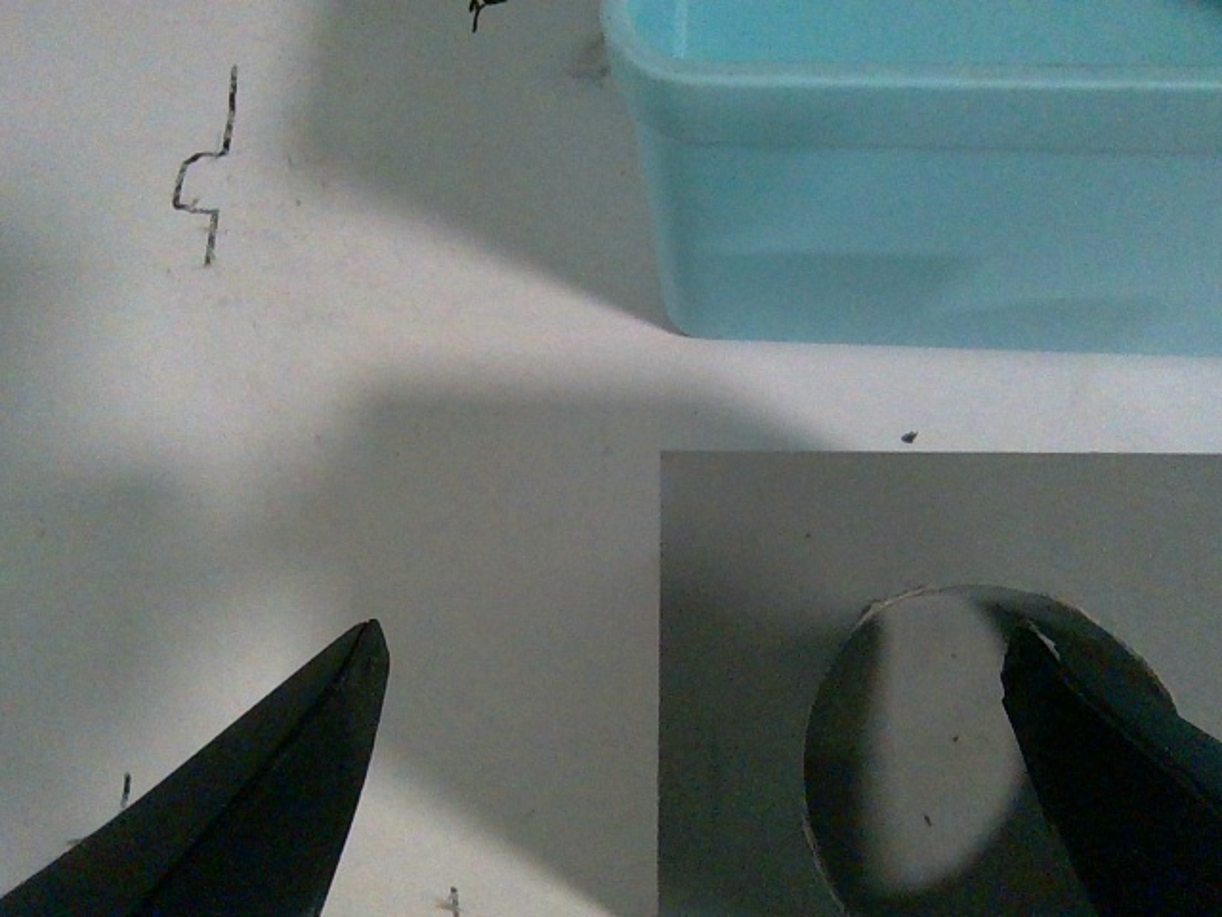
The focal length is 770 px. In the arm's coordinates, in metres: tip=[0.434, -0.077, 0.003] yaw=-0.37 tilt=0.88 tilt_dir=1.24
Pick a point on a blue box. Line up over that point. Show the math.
Blue box: at (930, 172)
Spot straight below the gripper: (675, 636)
Gap right in the picture: about 0.042 m
Gap up in the picture: about 0.073 m
Picture right, in the arm's axes = (cos(yaw), sin(yaw)) = (cos(-0.37), sin(-0.37)) = (0.932, -0.362)
Picture up, in the arm's axes = (-sin(yaw), cos(yaw)) = (0.362, 0.932)
Move = gap right * picture right + gap up * picture up = 0.042 * (0.932, -0.362) + 0.073 * (0.362, 0.932) = (0.066, 0.053) m
Goal = tip + move = (0.434, -0.077) + (0.066, 0.053) = (0.500, -0.024) m
Length of the move = sqrt(0.066^2 + 0.053^2) = 0.085 m
Lined up already (within 0.02 m)? 0.085 >= 0.02, so no
